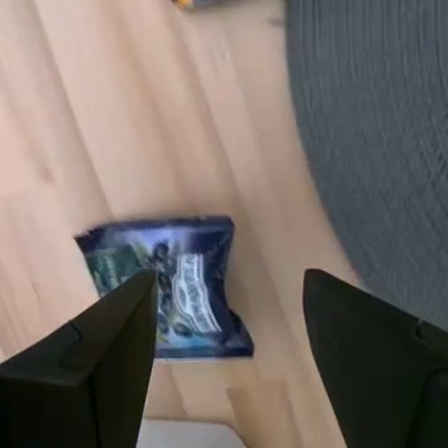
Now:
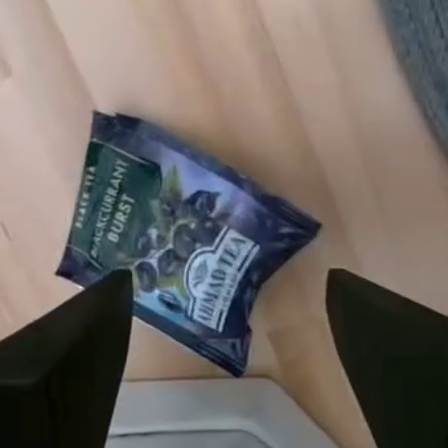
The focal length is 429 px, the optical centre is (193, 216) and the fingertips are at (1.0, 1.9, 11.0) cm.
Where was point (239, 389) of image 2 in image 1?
[201, 431]
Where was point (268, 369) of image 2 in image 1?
[226, 418]
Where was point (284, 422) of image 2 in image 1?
out of view
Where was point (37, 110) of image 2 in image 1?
[68, 207]
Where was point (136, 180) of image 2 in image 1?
[121, 262]
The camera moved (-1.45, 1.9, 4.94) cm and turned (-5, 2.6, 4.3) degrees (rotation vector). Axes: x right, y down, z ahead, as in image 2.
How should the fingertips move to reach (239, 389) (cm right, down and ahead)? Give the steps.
In image 1: (201, 431)
Lens distortion: small
Without the rotation = (201, 431) rotated by (5, -2.6, -4.3) degrees = (196, 385)
Disparity in x = 196 − 239 = -43 px
Pixels from centre = 196 − 193 = 3 px
Depth = (focal length × move right − pixels from centre × move ahead) ÷ disparity = (429 × (-1.45) − 3 × 4.94) ÷ (-43) = (-622.05 − 14.82) ÷ (-43) = -636.87 ÷ (-43) = 14.8 cm
Right of the camera = (x − centre x) × depth ÷ focal length = (239 − 193) × 14.8 ÷ 429 = 1.6 cm
Down from the camera = (y − centre y) × depth ÷ focal length = (389 − 216) × 14.8 ÷ 429 = 6.0 cm
Offset = (right, down, depth) − fingertips = (1.6, 6.0, 14.8) − (1.0, 1.9, 11.0) = (0.6, 4.1, 3.8) cm
Between the fingers? no
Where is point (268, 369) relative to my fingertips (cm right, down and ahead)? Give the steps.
In image 1: (226, 418)
Lens distortion: small
Without the rotation = (226, 418) rotated by (5, -2.6, -4.3) degrees = (219, 371)
Disparity in x = 219 − 268 = -49 px
Pixels from centre = 219 − 193 = 26 px
Depth = (focal length × move right − pixels from centre × move ahead) ÷ disparity = (429 × (-1.45) − 26 × 4.94) ÷ (-49) = (-622.05 − 128.44) ÷ (-49) = -750.49 ÷ (-49) = 15.3 cm
Right of the camera = (x − centre x) × depth ÷ focal length = (268 − 193) × 15.3 ÷ 429 = 2.7 cm
Down from the camera = (y − centre y) × depth ÷ focal length = (369 − 216) × 15.3 ÷ 429 = 5.5 cm
Offset = (right, down, depth) − fingertips = (2.7, 5.5, 15.3) − (1.0, 1.9, 11.0) = (1.7, 3.6, 4.3) cm
Between the fingers? no
